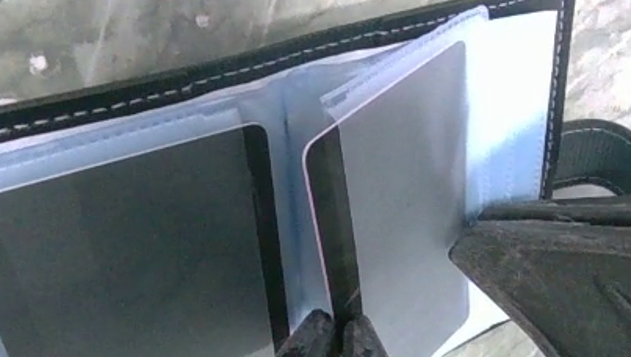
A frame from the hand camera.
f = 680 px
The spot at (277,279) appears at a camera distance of 146 millimeters.
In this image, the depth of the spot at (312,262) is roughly 146 millimeters.
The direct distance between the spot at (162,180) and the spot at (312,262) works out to 38 millimeters.
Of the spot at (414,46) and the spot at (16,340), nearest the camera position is the spot at (16,340).
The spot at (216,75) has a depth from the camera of 126 millimeters.
